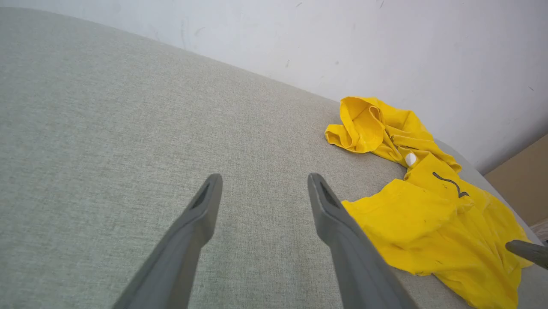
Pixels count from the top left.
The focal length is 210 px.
[request] Looking at this photo, what's the depth of the pale wall @ (385, 43)?
[reply] 21.0 inches.
[request] Looking at this photo, what's the depth of the spot at pixel (463, 270)?
[reply] 8.1 inches.
[request] Looking at this photo, what's the depth of the spot at pixel (359, 141)?
[reply] 11.3 inches.
[request] Looking at this photo, what's the depth of the spot at pixel (324, 15)?
[reply] 19.1 inches.
[request] Looking at this photo, what's the depth of the spot at pixel (472, 243)?
[reply] 8.5 inches.
[request] Looking at this photo, what's the depth of the spot at pixel (275, 168)?
[reply] 8.7 inches.
[request] Need to know if the spot at pixel (221, 38) is further from the camera than the spot at pixel (469, 128). Return a boolean.
[reply] False
[request] Quick check: how far is the spot at pixel (221, 38) from the pale wall @ (385, 43)?
[reply] 16.3 inches.
